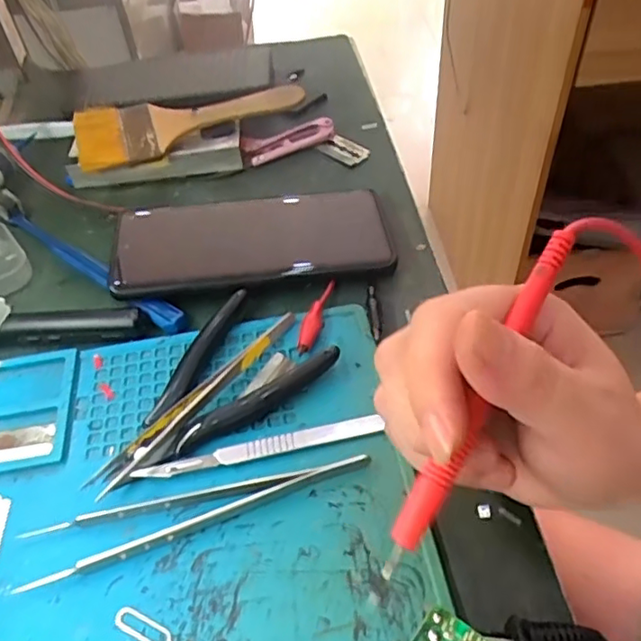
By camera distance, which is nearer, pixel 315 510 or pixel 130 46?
pixel 315 510

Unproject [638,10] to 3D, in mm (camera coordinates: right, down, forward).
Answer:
(350, -342, 664)

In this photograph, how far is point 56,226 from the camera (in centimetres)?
41.5

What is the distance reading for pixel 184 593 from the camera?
9.60 inches

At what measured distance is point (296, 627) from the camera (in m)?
0.23

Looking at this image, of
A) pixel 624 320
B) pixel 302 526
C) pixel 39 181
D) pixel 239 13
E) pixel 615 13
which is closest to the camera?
pixel 302 526

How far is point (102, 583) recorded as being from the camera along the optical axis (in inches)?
9.79

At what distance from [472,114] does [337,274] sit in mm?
967

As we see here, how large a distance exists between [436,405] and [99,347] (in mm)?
222

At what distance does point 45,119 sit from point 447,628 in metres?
0.46

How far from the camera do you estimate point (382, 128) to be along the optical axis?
454mm

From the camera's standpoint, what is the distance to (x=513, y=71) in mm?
1042

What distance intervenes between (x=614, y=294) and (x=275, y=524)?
109.2 centimetres

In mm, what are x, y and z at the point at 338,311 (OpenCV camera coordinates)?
(10, -5, 336)

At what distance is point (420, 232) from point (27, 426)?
24.6cm

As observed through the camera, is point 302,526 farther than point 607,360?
Yes

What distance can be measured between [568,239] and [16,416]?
0.881 ft

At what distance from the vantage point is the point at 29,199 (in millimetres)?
417

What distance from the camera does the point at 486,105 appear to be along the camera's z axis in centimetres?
115.6

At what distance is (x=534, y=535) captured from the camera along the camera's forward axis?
9.79 inches

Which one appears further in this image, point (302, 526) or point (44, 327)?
point (44, 327)

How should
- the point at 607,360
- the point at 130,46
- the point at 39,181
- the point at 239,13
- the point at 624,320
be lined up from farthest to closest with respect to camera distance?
the point at 239,13
the point at 624,320
the point at 130,46
the point at 39,181
the point at 607,360

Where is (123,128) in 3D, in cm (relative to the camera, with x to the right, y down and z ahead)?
(-13.9, -13.6, 42.7)
